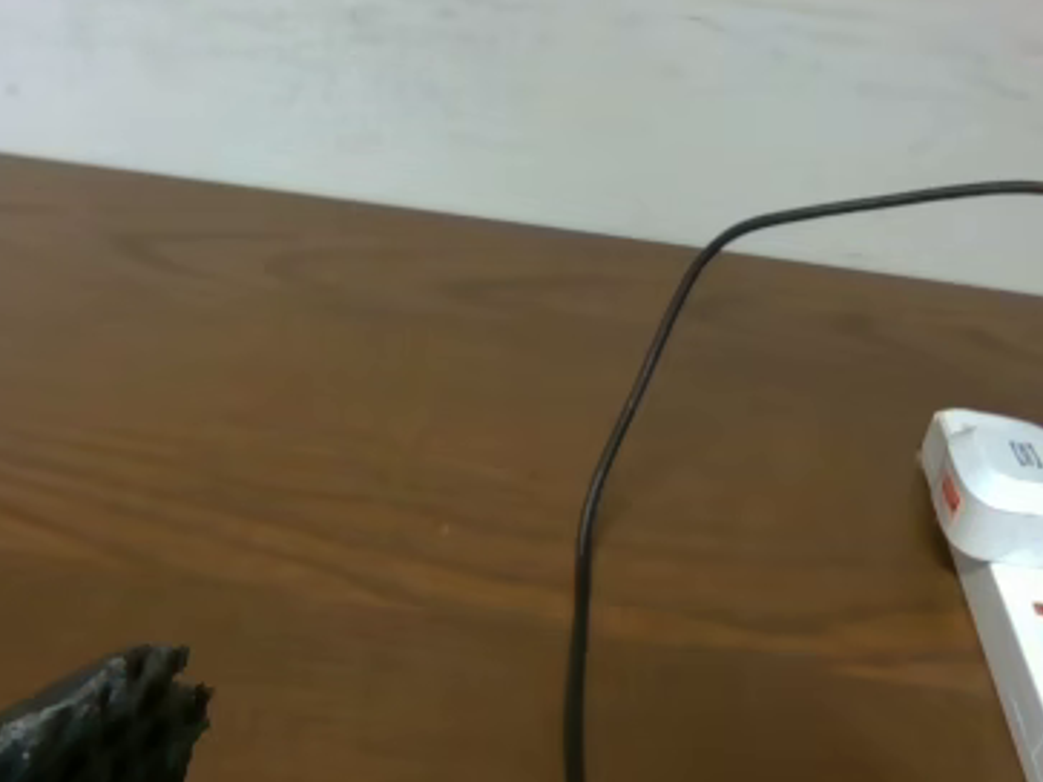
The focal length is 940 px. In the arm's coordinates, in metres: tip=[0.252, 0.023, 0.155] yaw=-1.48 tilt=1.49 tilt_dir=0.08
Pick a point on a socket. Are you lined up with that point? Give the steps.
Socket: at (1041, 633)
Going straight down, the gripper lands: below the picture
Error right in the picture ≈ 0.149 m
Error up in the picture ≈ 0.161 m
Picture right, in the arm's axes = (cos(yaw), sin(yaw)) = (cos(-1.48), sin(-1.48)) = (0.091, -0.996)
Picture up, in the arm's axes = (-sin(yaw), cos(yaw)) = (0.996, 0.091)
Move = error right × picture right + error up × picture up = 0.149 × (0.091, -0.996) + 0.161 × (0.996, 0.091) = (0.174, -0.134) m
Goal = tip + move = (0.252, 0.023) + (0.174, -0.134) = (0.426, -0.111) m
Distance to move = √(0.174² + (-0.134)²) = 0.220 m
Lined up (within 0.02 m)? 0.220 ≥ 0.02, so no
